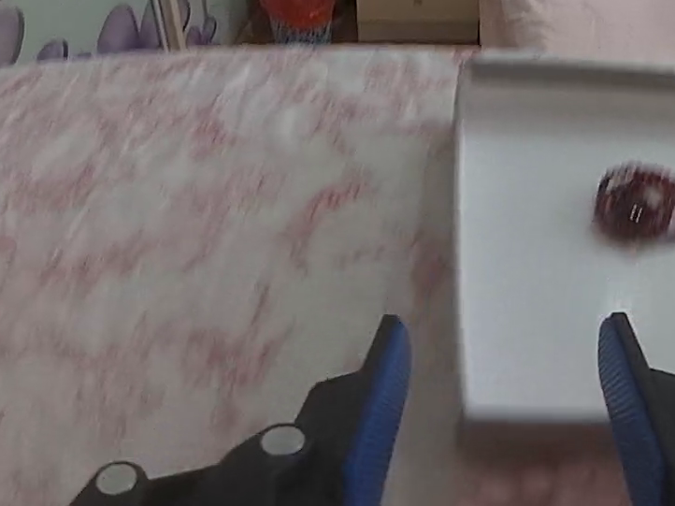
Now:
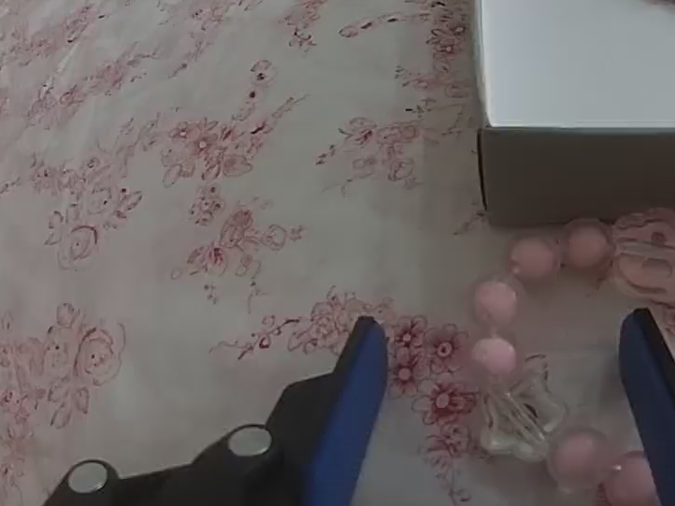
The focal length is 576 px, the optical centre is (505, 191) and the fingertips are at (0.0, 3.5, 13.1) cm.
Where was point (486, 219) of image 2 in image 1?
[459, 456]
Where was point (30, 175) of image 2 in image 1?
[50, 346]
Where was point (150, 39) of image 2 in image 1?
[156, 227]
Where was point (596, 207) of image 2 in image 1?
[545, 457]
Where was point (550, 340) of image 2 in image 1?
out of view
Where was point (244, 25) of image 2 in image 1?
[244, 232]
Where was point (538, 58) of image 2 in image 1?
[505, 308]
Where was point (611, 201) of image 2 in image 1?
[557, 450]
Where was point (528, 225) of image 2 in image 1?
[491, 466]
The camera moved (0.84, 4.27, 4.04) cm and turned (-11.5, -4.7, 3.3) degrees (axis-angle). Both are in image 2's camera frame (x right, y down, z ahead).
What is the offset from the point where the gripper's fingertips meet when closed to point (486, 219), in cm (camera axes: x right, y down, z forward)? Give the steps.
In image 1: (459, 456)
Lens distortion: too large to triangulate
Depth by eye ≈ 14.8 cm
Right of the camera = (x - centre x) * depth / focal length = (486 - 505) * 14.8 / 576 = -0.5 cm
Down from the camera = (y - centre y) * depth / focal length = (219 - 191) * 14.8 / 576 = 0.7 cm
Offset = (right, down, depth) - fingertips = (-0.5, 0.7, 14.8) - (0.0, 3.5, 13.1) = (-0.5, -2.8, 1.7) cm
Between the fingers? no
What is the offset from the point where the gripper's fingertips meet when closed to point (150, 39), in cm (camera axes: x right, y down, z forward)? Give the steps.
In image 1: (156, 227)
Lens distortion: too large to triangulate
Depth by eye ≈ 21.1 cm
Right of the camera ≈ -15.6 cm
Down from the camera ≈ -6.7 cm
Offset = (right, down, depth) - fingertips = (-15.6, -6.7, 21.1) - (0.0, 3.5, 13.1) = (-15.6, -10.2, 8.0) cm
Between the fingers? no
